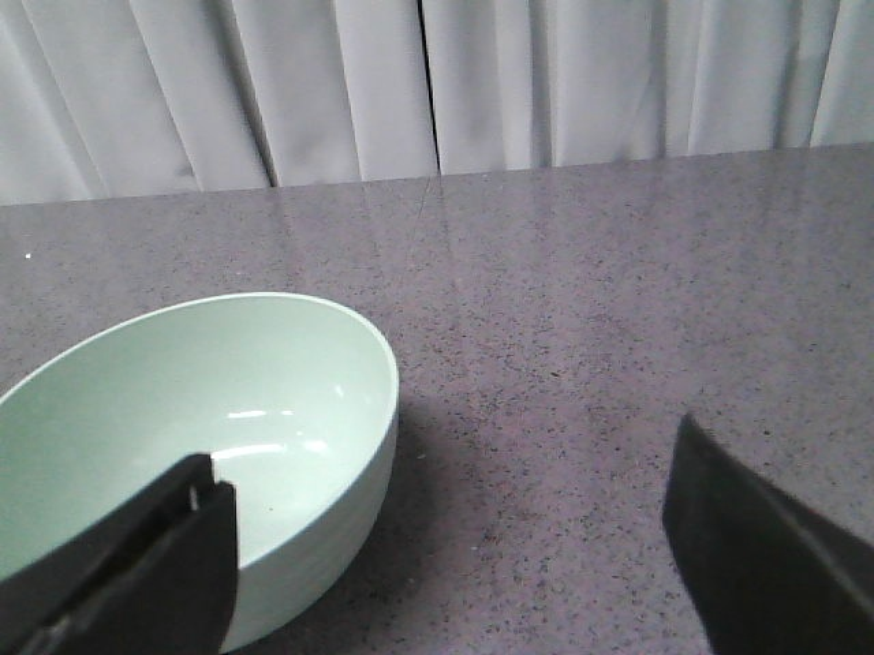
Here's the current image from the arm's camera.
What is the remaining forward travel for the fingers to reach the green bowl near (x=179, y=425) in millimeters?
243
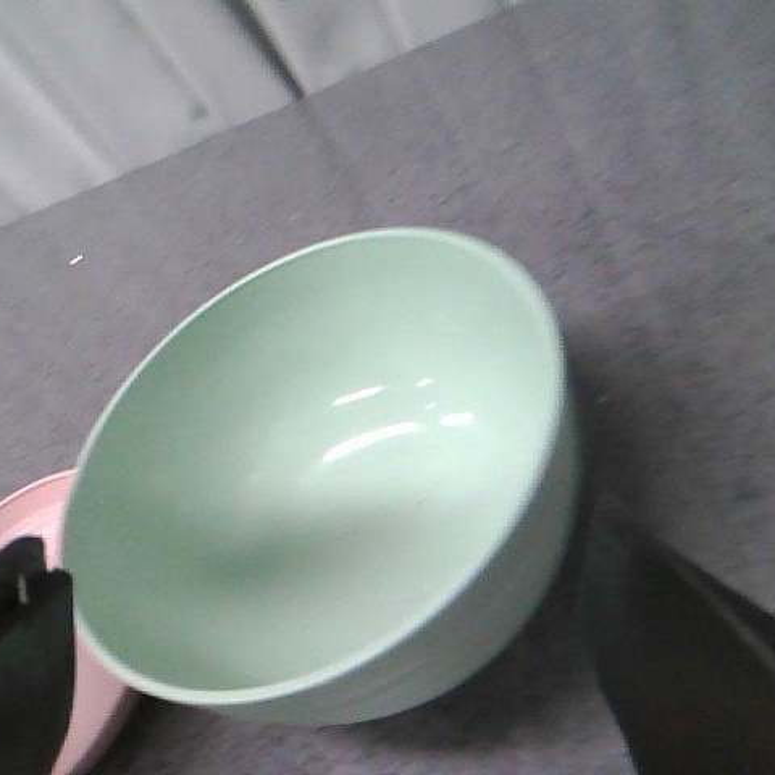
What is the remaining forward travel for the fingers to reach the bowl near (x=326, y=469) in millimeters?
230
